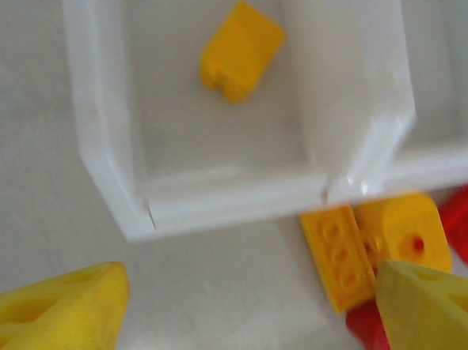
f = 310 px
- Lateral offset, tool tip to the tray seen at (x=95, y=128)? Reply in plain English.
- Around 2.1 in left.
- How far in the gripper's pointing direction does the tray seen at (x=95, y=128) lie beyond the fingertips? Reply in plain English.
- Roughly 1.3 in.
